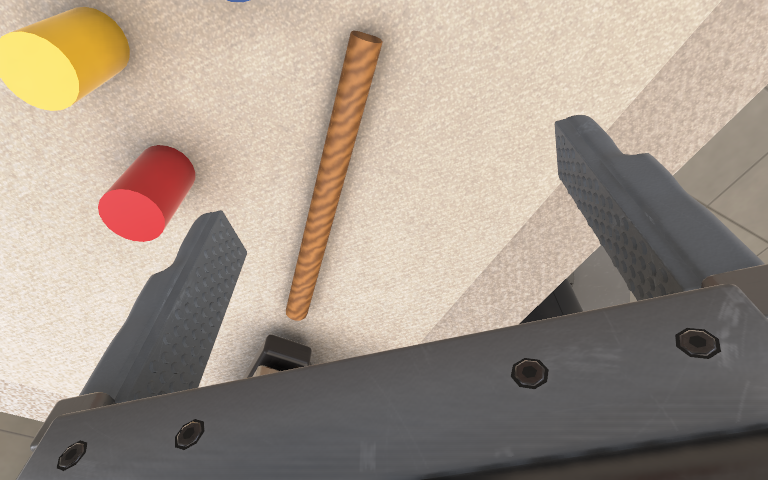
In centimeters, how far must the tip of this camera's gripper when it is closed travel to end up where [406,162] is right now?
22.1

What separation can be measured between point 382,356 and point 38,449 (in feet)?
0.194

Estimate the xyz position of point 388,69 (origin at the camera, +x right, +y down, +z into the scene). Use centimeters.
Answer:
(0.3, -12.1, 32.5)

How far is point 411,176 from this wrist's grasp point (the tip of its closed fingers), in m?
0.227

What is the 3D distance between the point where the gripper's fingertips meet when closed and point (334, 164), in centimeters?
20.3

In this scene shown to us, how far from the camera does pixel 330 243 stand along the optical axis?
41.8cm

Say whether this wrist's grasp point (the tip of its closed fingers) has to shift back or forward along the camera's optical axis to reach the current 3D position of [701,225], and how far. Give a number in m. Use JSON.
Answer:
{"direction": "back", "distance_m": 0.065}

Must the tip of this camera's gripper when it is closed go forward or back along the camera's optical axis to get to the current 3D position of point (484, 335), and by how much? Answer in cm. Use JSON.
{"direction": "back", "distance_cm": 8.6}

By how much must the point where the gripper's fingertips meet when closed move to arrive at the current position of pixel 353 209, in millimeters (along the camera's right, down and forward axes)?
(-27, -10, 242)

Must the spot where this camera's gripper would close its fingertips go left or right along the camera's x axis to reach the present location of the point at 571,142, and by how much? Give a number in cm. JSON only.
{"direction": "right", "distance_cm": 5.1}

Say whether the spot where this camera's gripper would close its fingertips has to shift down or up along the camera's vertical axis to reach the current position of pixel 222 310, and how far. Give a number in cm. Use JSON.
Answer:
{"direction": "down", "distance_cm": 3.8}

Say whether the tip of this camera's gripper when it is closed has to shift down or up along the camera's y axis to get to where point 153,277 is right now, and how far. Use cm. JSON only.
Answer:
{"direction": "down", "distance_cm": 2.7}

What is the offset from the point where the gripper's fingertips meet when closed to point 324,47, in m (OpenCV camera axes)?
(-0.042, -0.116, 0.162)

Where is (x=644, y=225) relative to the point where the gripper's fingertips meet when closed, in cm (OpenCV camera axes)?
(5.3, 1.3, -6.0)

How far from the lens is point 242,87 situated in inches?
13.07

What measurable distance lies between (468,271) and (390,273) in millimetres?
75

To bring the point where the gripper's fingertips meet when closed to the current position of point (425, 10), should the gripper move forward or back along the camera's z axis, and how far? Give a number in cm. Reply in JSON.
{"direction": "forward", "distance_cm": 14.9}

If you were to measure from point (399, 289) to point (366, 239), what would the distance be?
0.069m

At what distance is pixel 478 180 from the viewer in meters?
0.380

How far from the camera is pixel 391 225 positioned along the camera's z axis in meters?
0.407
